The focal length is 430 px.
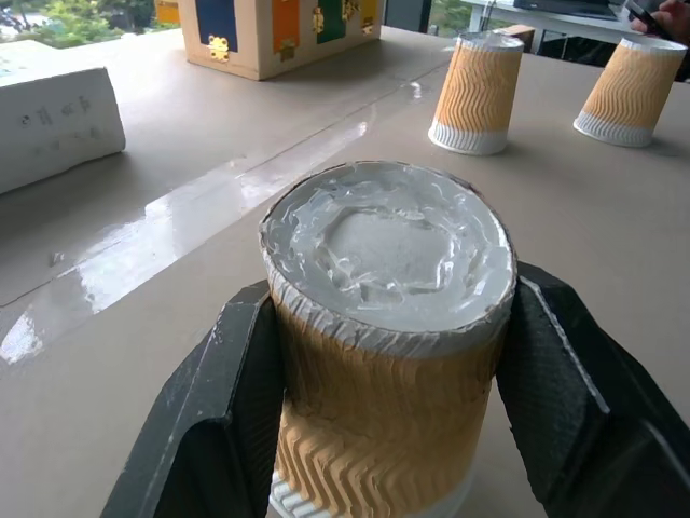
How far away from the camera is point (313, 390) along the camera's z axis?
82mm

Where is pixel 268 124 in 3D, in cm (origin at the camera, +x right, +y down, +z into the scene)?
(-7.0, -12.3, 38.7)

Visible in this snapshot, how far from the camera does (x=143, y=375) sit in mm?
170

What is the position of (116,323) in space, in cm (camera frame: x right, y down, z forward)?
(-10.3, 2.8, 19.0)

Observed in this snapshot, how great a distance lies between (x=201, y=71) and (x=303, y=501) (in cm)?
50.7

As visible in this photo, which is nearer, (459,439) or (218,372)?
(218,372)

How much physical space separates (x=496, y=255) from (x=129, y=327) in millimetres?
166

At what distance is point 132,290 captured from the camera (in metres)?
0.21

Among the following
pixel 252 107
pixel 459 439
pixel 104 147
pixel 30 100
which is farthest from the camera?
pixel 252 107

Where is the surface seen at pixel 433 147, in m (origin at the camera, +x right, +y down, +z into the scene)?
(0.077, -0.099, 0.374)

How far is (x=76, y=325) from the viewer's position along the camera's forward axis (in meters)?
0.19

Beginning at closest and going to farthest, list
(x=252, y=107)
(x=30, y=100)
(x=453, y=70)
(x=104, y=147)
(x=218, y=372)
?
(x=218, y=372), (x=30, y=100), (x=104, y=147), (x=453, y=70), (x=252, y=107)

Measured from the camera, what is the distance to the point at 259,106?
42.1 centimetres

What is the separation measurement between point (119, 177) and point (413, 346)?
289 mm

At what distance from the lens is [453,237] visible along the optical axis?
0.09m

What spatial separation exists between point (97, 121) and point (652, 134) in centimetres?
50.8

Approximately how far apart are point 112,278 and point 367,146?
0.752 feet

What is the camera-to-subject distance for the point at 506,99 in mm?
349

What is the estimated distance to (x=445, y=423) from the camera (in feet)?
0.27

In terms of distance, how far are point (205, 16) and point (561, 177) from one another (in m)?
0.41

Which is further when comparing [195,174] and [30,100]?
[195,174]

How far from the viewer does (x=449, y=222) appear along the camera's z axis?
97 mm

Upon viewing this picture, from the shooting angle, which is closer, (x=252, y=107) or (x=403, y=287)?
(x=403, y=287)
